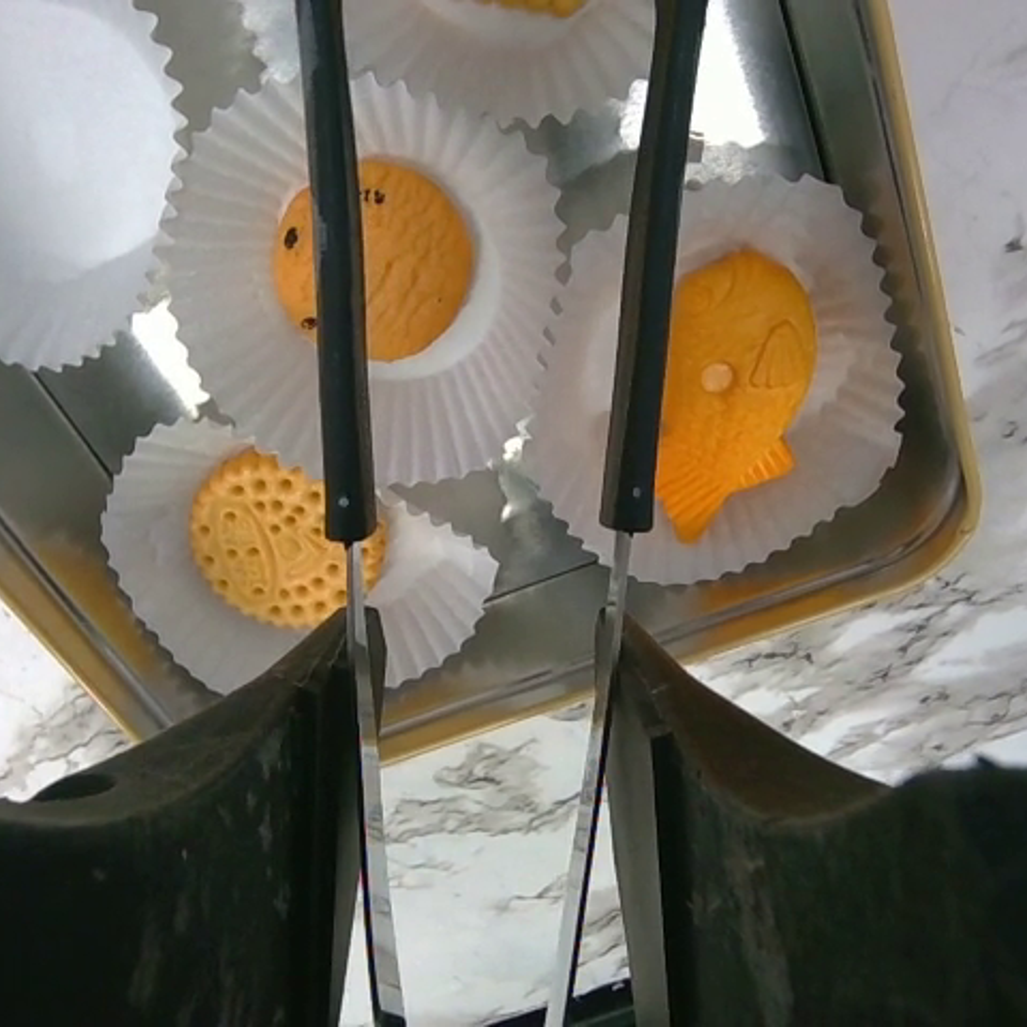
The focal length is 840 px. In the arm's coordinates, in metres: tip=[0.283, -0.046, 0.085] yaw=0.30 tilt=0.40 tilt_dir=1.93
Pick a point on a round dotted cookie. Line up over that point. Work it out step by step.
Round dotted cookie: at (268, 557)
Spot straight below the gripper: (508, 469)
Error right in the image: about -0.060 m
Error up in the image: about -0.017 m
Image right, in the arm's axes = (cos(yaw), sin(yaw)) = (cos(0.30), sin(0.30)) = (0.955, 0.296)
Image up, in the arm's axes = (-sin(yaw), cos(yaw)) = (-0.296, 0.955)
Move = error right * image right + error up * image up = -0.060 * (0.955, 0.296) + (-0.017) * (-0.296, 0.955) = (-0.052, -0.034) m
Target = tip + move = (0.283, -0.046) + (-0.052, -0.034) = (0.231, -0.080) m
Length of the move = sqrt((-0.052)^2 + (-0.034)^2) = 0.062 m
Already lined up (within 0.02 m)? 0.062 >= 0.02, so no
